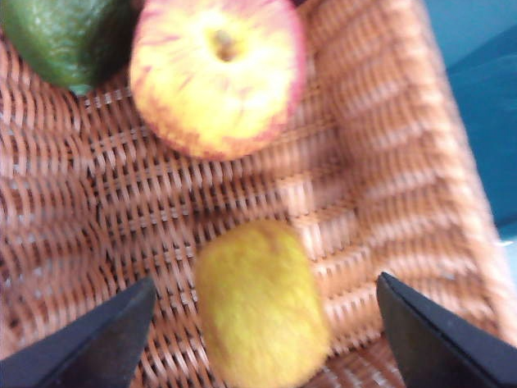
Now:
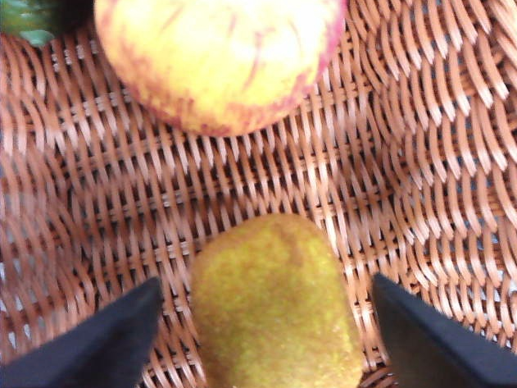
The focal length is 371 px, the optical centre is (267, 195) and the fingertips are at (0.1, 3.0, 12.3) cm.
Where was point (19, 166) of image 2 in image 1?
[61, 185]
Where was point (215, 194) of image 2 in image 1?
[214, 207]
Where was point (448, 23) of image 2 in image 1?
[386, 76]
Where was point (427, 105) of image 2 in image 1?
[377, 136]
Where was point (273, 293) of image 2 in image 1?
[258, 275]
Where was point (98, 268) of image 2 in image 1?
[119, 267]
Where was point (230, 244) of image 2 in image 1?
[225, 240]
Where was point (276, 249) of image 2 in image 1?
[260, 242]
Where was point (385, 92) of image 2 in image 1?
[347, 126]
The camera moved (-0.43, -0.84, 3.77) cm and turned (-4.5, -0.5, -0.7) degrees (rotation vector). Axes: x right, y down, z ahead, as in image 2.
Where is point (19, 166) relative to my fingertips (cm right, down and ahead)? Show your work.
Match in image 1: (61, 185)
Lens distortion: small
Without the rotation = (61, 185) rotated by (4.5, 0.5, 0.7) degrees = (64, 153)
Parallax in x = 64 − 19 = 45 px
Pixels from centre = 64 − 267 = -203 px
Depth = (focal length × move right − pixels from centre × move ahead) ÷ parallax = (371 × (-0.43) − (-203) × 3.77) ÷ 45 = (-159.53 − (-765.31)) ÷ 45 = 605.78 ÷ 45 = 13.5 cm
Right of the camera = (x − centre x) × depth ÷ focal length = (19 − 267) × 13.5 ÷ 371 = -9.0 cm
Down from the camera = (y − centre y) × depth ÷ focal length = (166 − 195) × 13.5 ÷ 371 = -1.1 cm
From the fingertips = (right, down, depth) − fingertips = (-9.0, -1.1, 13.5) − (0.1, 3.0, 12.3) = (-9.1, -4.1, 1.2) cm
If I closed now, would that point be between the fingertips? no
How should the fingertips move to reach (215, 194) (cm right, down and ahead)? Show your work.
Match in image 1: (214, 207)
Lens distortion: small
Without the rotation = (214, 207) rotated by (4.5, 0.5, 0.7) degrees = (217, 177)
Parallax in y = 177 − 194 = -17 px
Pixels from centre = 177 − 195 = -18 px
Depth = (focal length × move down − pixels from centre × move ahead) ÷ parallax = (371 × (-0.84) − (-18) × 3.77) ÷ (-17) = (-311.64 − (-67.86)) ÷ (-17) = -243.78 ÷ (-17) = 14.3 cm
Right of the camera = (x − centre x) × depth ÷ focal length = (215 − 267) × 14.3 ÷ 371 = -2.0 cm
Down from the camera = (y − centre y) × depth ÷ focal length = (194 − 195) × 14.3 ÷ 371 = 0.0 cm
From the fingertips = (right, down, depth) − fingertips = (-2.0, 0.0, 14.3) − (0.1, 3.0, 12.3) = (-2.1, -3.0, 2.0) cm
If I closed now, would that point be between the fingertips? no
